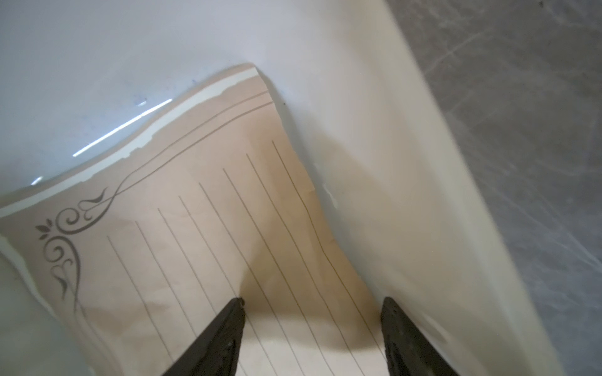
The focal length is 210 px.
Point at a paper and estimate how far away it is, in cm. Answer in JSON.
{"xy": [195, 223], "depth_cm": 10.1}
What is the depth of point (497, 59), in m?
0.108
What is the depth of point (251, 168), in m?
0.102
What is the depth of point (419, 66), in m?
0.107
